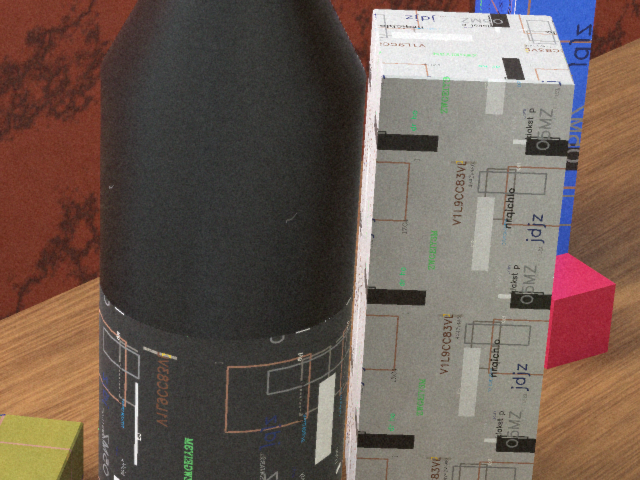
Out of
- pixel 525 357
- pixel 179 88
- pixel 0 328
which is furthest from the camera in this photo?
pixel 0 328

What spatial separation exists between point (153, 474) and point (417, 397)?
14.6cm

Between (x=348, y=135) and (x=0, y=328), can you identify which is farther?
(x=0, y=328)

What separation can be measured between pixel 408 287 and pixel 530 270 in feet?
0.154

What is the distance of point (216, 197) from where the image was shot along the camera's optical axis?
2.240 ft

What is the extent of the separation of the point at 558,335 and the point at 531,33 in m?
0.220

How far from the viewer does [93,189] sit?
4.664ft

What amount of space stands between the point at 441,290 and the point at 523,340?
0.039m

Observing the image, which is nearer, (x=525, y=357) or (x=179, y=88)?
(x=179, y=88)

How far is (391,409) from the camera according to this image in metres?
0.846

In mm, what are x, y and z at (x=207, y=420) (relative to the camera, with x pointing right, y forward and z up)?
(-38, 719, -60)

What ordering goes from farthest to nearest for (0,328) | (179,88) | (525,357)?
1. (0,328)
2. (525,357)
3. (179,88)

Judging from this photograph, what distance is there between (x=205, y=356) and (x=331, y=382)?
51 millimetres

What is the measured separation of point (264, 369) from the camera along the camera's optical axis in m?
0.713

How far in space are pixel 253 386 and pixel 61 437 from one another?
0.635 feet

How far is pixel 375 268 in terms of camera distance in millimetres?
819

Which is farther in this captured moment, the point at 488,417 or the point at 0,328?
the point at 0,328

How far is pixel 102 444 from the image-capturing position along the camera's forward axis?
0.757 meters

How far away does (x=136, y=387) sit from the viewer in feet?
2.379

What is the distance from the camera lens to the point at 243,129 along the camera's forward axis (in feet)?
2.207

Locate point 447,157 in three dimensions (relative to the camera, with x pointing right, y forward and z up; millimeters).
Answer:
(47, 799, 31)

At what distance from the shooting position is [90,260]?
4.733 ft

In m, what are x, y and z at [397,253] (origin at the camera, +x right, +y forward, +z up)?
(0.029, 0.816, -0.005)
